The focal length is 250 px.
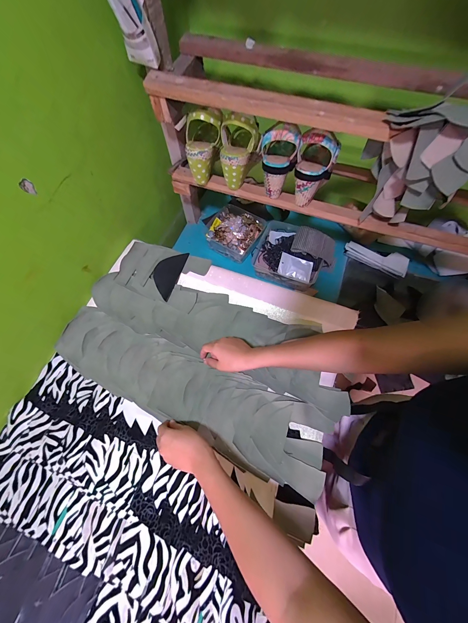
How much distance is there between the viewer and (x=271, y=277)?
2.537ft

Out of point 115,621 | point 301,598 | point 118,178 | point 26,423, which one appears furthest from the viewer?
point 118,178

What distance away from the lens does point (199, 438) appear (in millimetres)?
425

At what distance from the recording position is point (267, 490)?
1.490 feet

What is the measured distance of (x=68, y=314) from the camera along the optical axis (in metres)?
0.578

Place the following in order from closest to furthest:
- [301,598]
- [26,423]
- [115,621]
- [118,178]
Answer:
[301,598] < [115,621] < [26,423] < [118,178]

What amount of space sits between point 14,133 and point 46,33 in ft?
0.515

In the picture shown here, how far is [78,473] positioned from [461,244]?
0.905 m

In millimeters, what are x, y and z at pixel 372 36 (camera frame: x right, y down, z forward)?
(297, -590, 542)

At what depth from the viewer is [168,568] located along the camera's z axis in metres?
0.418

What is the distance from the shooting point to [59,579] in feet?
1.337

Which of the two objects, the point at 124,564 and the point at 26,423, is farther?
the point at 26,423

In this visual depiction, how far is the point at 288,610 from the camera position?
0.248m

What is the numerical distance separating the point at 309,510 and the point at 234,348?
319mm

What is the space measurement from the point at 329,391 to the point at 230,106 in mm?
588

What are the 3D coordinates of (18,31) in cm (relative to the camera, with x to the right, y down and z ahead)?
(-29.5, -38.4, 34.6)

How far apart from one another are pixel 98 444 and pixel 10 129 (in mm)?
544

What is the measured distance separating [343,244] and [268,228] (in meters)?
0.254

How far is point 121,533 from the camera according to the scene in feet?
1.432

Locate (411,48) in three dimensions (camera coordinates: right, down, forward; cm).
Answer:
(38.1, -56.5, 54.2)

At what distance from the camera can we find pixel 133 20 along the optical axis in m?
0.419

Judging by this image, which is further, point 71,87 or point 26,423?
point 26,423
